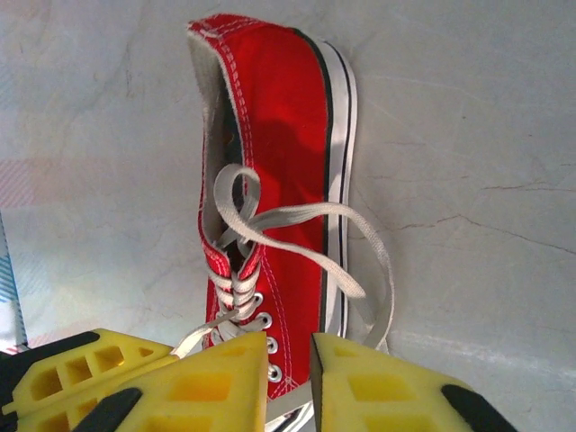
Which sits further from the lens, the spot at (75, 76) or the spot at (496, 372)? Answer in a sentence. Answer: Of the spot at (496, 372) and the spot at (75, 76), the more remote from the camera is the spot at (75, 76).
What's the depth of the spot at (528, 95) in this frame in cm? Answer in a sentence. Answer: Relative to the camera, the spot at (528, 95) sits at a depth of 14 centimeters.
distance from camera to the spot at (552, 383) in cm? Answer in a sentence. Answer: The camera is separated from the spot at (552, 383) by 15 centimeters.
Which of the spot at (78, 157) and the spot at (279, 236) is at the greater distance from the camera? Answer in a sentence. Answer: Between the spot at (78, 157) and the spot at (279, 236), the greater distance from the camera belongs to the spot at (78, 157).
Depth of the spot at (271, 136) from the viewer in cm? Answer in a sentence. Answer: The depth of the spot at (271, 136) is 16 centimeters.
